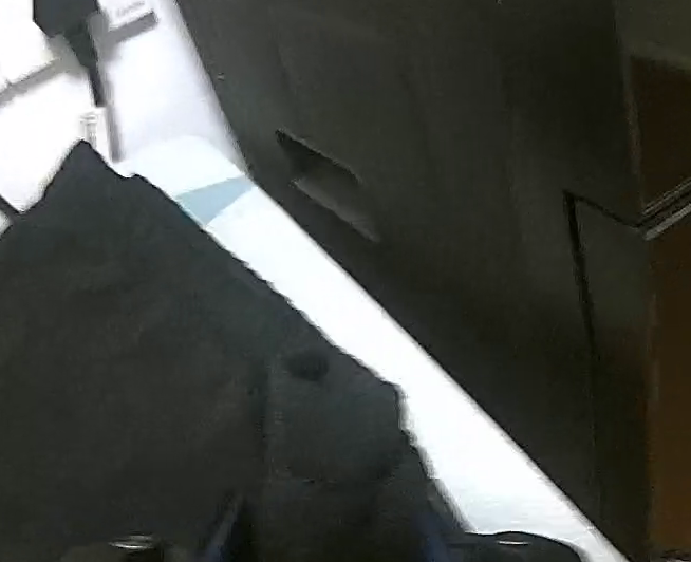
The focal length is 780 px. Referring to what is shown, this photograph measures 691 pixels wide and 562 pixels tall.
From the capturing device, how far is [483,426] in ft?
0.576

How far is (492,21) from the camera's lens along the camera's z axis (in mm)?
179

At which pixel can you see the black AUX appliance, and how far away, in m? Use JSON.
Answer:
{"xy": [571, 58], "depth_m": 0.162}

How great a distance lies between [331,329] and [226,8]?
0.560ft

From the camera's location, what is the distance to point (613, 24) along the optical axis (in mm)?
145

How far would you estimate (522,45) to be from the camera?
174 mm

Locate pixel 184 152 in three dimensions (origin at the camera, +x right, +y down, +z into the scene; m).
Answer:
(-0.076, -0.061, 0.368)

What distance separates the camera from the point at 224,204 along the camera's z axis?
30.8 cm

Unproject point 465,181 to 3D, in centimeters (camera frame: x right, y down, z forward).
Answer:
(3.5, -2.9, 22.8)

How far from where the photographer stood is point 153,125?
0.418 meters

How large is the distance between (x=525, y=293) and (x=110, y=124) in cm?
27.2

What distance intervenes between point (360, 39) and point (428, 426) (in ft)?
0.408

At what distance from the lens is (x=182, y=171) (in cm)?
34.8

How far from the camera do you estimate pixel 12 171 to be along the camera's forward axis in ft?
1.310
